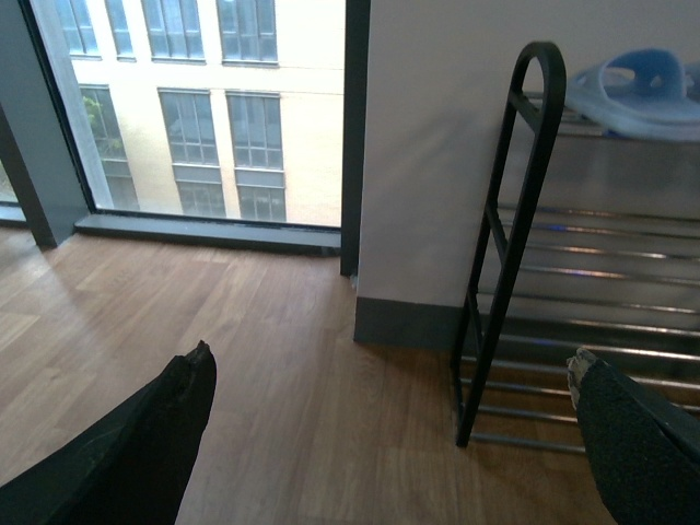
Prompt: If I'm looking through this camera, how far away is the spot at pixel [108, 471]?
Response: approximately 2.5 inches

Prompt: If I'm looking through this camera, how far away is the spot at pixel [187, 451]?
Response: approximately 3.4 inches

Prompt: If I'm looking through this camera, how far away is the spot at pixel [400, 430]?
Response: approximately 28.0 inches

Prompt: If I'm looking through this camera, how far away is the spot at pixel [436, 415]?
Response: approximately 28.9 inches

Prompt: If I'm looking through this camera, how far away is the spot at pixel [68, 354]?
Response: approximately 33.8 inches

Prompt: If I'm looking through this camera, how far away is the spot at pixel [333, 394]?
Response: approximately 30.4 inches

